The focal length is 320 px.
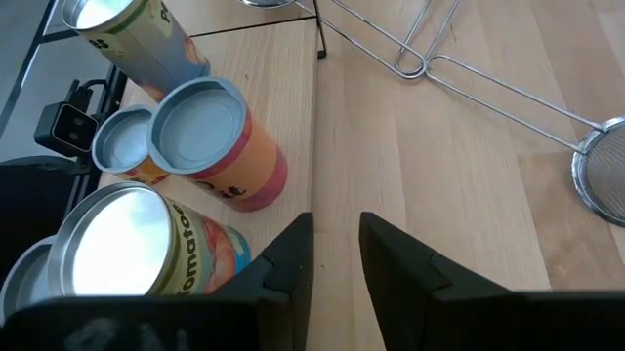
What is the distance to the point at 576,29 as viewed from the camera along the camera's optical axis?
0.952 feet

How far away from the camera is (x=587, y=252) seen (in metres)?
0.224

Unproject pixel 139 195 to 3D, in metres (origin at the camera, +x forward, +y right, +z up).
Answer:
(0.159, -0.087, -0.010)

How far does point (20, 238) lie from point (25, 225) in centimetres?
1.4

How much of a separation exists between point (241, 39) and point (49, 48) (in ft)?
1.241

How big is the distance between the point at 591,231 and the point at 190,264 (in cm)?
27.2

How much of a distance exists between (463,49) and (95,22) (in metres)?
0.315

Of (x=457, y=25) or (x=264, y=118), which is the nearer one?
(x=264, y=118)

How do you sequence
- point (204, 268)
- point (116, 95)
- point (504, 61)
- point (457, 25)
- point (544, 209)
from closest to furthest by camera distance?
point (204, 268)
point (544, 209)
point (504, 61)
point (457, 25)
point (116, 95)

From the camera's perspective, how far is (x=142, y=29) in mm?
232

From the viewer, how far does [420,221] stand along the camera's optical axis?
0.845ft

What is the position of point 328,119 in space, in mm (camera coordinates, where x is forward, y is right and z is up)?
(314, 16, 56)

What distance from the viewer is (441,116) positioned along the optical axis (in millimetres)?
288

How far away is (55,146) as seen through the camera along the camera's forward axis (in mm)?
329

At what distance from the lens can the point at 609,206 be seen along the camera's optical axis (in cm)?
22.0

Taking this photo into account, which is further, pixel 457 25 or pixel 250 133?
pixel 457 25

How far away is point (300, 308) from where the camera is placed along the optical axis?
66 millimetres

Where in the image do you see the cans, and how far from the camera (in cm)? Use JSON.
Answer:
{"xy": [210, 141], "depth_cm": 18.1}
